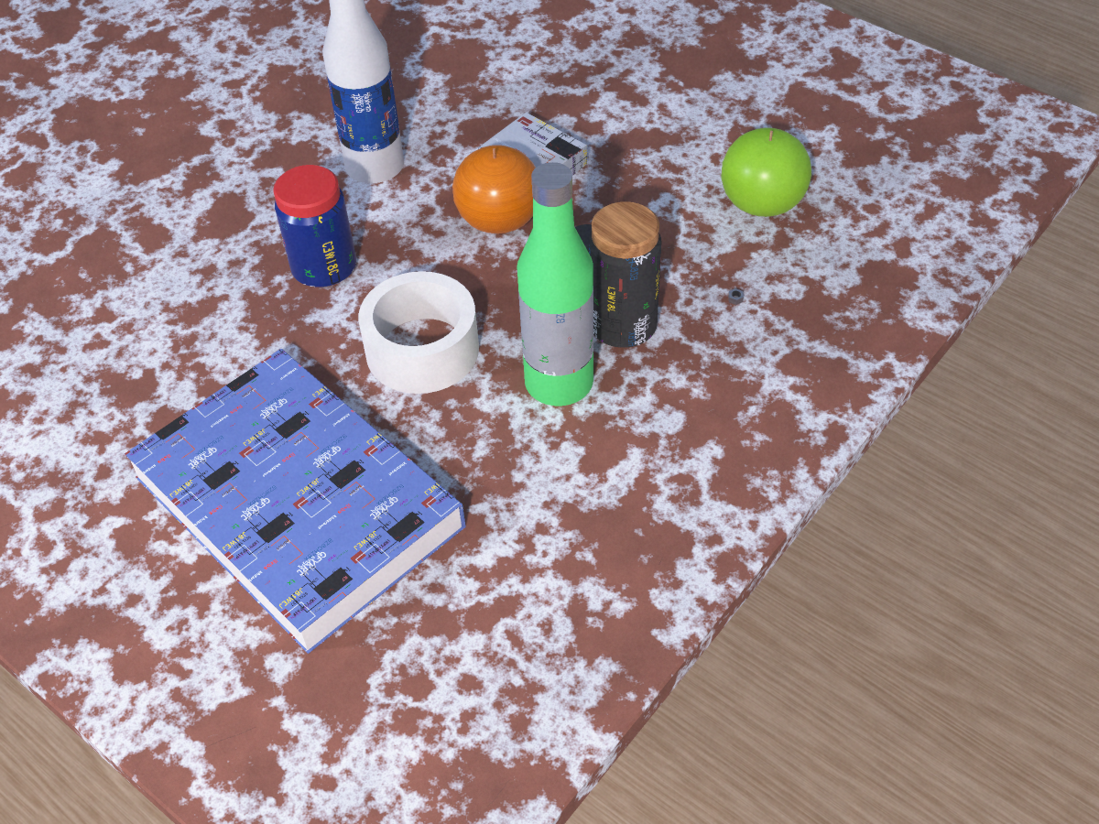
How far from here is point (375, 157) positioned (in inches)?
50.49

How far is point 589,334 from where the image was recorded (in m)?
1.07

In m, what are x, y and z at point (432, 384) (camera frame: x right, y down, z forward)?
(-0.100, -0.024, 1.126)

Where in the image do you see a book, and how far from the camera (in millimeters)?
(297, 496), 1028 millimeters

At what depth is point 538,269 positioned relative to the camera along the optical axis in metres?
1.01

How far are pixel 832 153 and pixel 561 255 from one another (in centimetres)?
44.3

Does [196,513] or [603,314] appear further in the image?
[603,314]

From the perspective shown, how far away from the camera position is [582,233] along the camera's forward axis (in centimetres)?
116.6

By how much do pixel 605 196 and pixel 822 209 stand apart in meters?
0.21

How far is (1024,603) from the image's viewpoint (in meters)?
1.99

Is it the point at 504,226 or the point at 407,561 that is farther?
the point at 504,226

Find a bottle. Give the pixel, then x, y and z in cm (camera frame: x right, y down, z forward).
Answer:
(556, 295), at (0.5, -9.0, 101.4)

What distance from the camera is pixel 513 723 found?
93.8 cm

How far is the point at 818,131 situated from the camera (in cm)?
133.7

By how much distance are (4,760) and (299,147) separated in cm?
107.5

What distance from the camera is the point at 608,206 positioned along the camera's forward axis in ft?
3.58

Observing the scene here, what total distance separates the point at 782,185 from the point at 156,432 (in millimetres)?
597

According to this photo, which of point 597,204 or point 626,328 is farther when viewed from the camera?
point 597,204

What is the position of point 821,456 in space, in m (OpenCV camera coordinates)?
(0.224, 0.037, 1.079)
